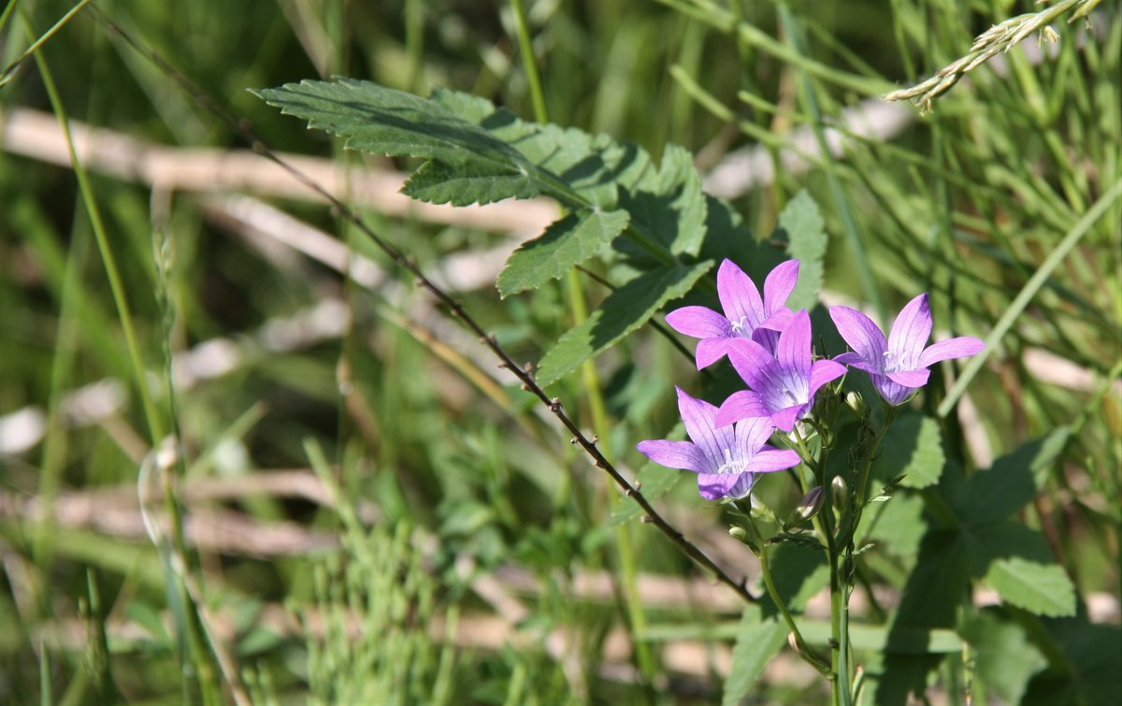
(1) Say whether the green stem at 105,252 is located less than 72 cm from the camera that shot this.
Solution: yep
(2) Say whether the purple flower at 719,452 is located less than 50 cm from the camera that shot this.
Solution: yep
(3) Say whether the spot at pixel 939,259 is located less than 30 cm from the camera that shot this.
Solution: nope
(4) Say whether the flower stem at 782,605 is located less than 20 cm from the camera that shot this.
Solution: nope
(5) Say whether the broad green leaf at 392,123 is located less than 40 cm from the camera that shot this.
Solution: yep
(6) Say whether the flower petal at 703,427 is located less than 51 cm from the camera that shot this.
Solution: yep
